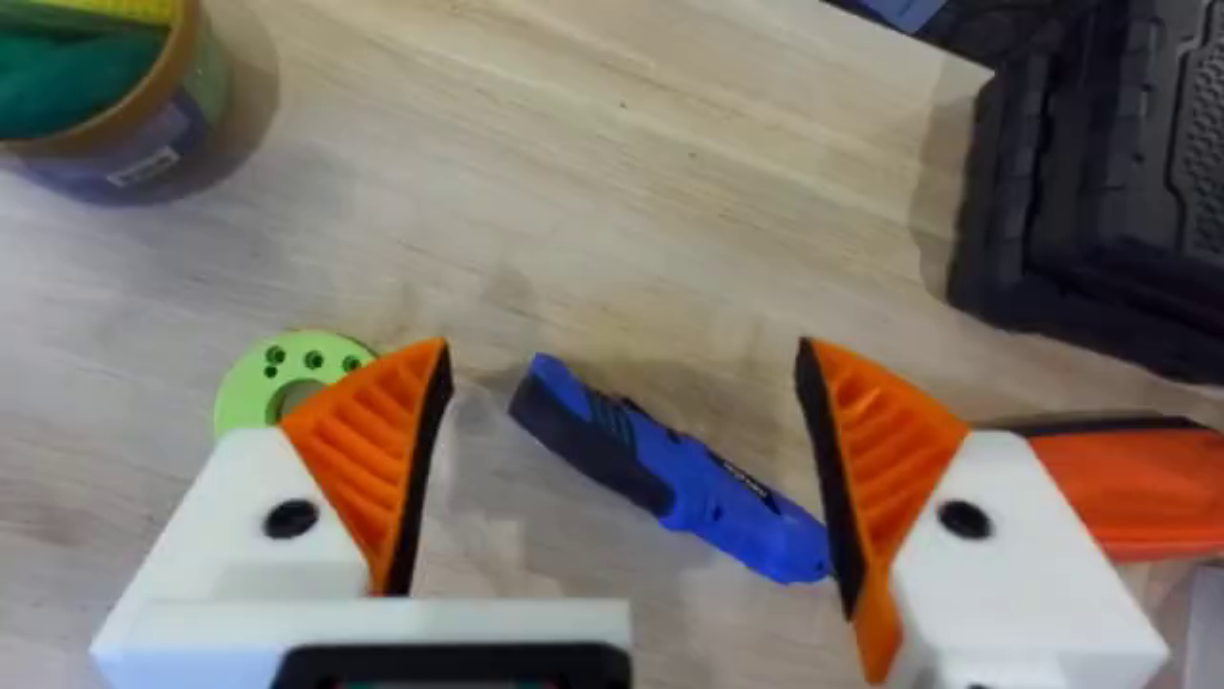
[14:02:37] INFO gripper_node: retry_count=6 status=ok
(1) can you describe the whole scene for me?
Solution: a gripper with white and orange fingers is open over a light wooden surface, with a blue and black tool lying between the fingers. there's a light green ring with small holes on the left and a round container holding green and yellow things at the top left. on the right there's a black plastic case or tray and an orange object with a dark edge.
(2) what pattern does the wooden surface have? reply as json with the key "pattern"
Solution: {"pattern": "wood grain"}
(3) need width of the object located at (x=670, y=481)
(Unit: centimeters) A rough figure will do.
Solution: 5 cm
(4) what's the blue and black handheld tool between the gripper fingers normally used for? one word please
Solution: cutting
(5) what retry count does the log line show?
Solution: 6 retries
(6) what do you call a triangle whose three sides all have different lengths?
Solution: it's called a scalene triangle.
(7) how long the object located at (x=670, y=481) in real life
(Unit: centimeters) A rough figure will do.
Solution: 20 cm
